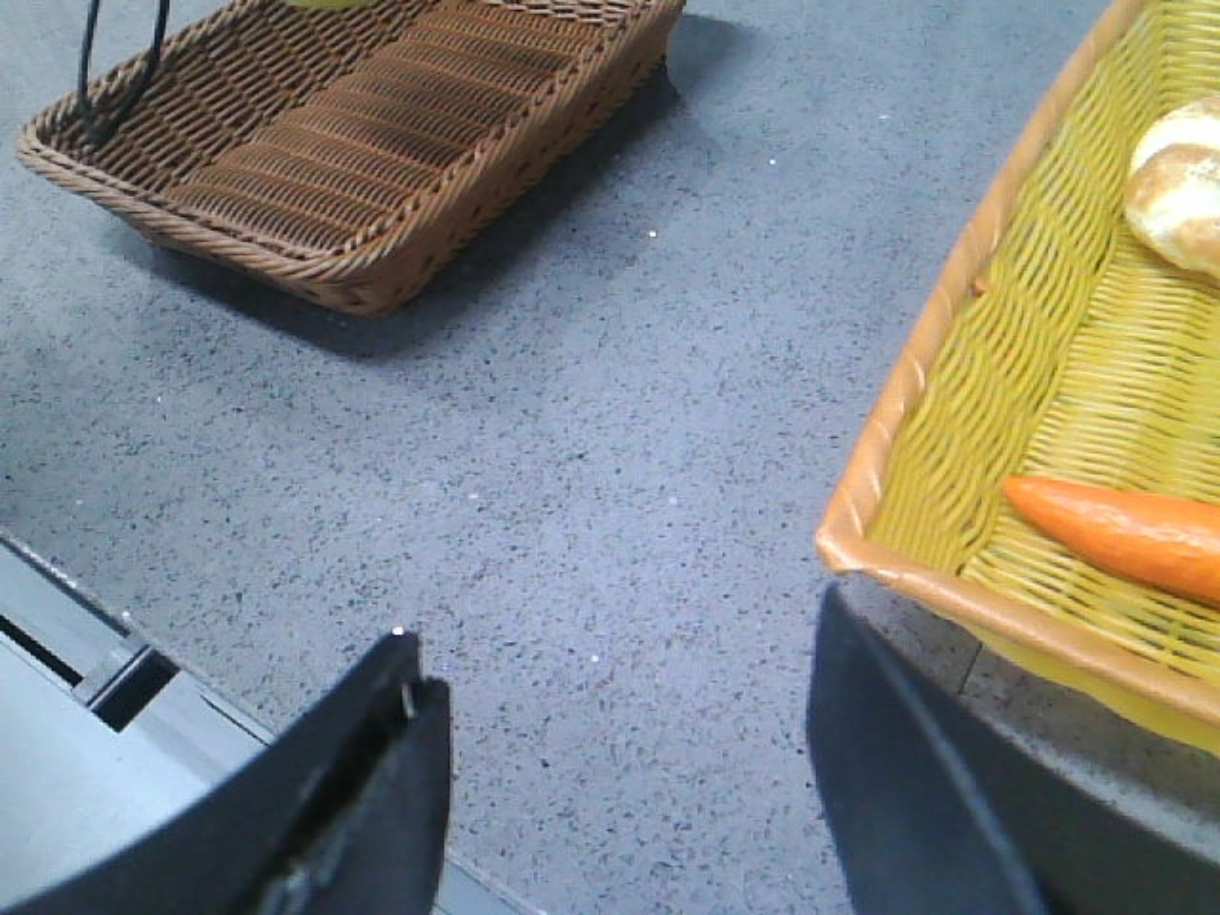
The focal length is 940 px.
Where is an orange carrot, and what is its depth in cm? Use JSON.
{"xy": [1150, 538], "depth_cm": 29.4}
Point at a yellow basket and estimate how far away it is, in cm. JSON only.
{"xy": [1060, 357], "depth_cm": 37.8}
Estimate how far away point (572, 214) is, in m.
0.495
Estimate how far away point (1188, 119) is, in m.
0.397
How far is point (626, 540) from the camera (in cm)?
35.7
